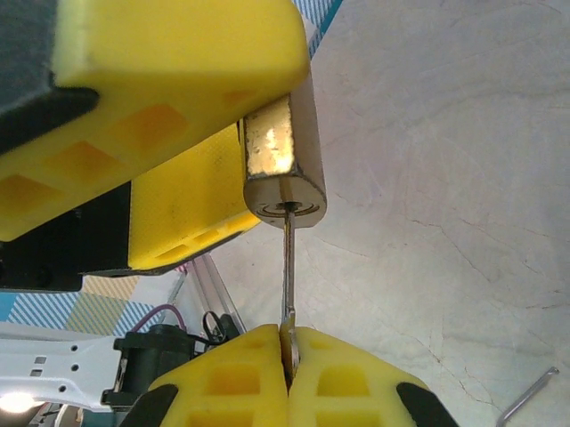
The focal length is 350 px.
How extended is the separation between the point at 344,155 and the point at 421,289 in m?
0.193

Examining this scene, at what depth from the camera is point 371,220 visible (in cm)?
34.6

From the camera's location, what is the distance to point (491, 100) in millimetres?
285

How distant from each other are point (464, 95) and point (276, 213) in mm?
295

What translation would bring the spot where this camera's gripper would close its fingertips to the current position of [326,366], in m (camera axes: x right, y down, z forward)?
(0.008, -0.004, -0.022)

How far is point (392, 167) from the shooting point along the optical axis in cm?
34.7

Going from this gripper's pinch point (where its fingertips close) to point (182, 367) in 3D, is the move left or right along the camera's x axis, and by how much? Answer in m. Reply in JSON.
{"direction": "left", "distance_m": 0.021}

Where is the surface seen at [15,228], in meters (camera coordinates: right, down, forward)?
(-0.046, 0.002, 0.060)

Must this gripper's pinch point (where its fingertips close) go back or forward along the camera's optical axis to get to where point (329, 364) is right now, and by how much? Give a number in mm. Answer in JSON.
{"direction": "back", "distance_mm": 22}

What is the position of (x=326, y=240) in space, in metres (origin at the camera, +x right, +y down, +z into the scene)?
(0.051, 0.029, 0.390)

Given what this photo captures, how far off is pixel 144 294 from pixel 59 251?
62.9 centimetres

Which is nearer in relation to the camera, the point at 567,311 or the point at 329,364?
the point at 329,364

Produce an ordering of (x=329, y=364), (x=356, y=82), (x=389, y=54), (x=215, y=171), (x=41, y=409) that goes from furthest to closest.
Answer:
(x=41, y=409)
(x=356, y=82)
(x=389, y=54)
(x=215, y=171)
(x=329, y=364)

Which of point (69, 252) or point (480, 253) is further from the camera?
point (480, 253)

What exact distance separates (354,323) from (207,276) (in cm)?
34.3

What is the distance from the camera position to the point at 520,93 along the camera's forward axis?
267 mm

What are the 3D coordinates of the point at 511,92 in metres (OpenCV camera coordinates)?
(0.182, -0.097, 0.273)

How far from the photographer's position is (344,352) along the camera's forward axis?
7.5 cm

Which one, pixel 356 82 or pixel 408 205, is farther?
pixel 356 82

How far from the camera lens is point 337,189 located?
0.403 m

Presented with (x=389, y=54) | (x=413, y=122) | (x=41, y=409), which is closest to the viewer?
(x=413, y=122)

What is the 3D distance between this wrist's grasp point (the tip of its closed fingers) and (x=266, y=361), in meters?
0.022

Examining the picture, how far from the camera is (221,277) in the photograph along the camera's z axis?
563 mm

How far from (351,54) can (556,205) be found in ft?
1.122

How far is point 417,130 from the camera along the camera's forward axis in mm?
338

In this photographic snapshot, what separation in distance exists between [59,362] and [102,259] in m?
0.288

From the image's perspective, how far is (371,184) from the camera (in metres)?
0.362
